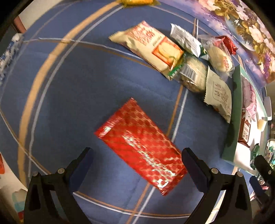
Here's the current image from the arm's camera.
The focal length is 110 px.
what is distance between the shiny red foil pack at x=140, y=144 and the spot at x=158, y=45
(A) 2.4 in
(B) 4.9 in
(B) 4.9 in
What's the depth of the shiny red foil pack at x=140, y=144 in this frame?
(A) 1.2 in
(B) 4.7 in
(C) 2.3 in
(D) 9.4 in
(B) 4.7 in
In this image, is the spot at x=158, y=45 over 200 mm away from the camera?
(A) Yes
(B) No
(B) No
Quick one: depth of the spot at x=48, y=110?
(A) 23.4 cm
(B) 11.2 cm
(B) 11.2 cm
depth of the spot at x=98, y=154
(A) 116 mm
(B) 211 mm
(A) 116 mm
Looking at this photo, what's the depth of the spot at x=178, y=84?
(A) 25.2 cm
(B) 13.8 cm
(B) 13.8 cm
